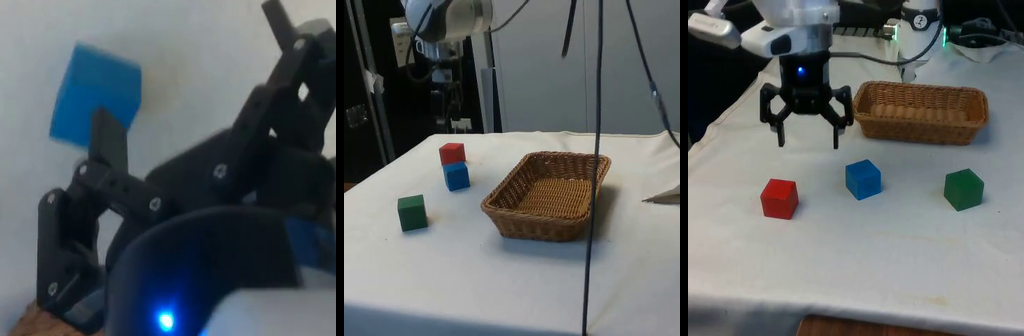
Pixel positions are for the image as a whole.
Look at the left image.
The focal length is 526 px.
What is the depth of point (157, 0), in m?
0.353
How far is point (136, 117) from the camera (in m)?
0.409
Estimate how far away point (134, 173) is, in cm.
44.1
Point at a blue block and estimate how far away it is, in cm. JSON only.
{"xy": [96, 95], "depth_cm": 34.1}
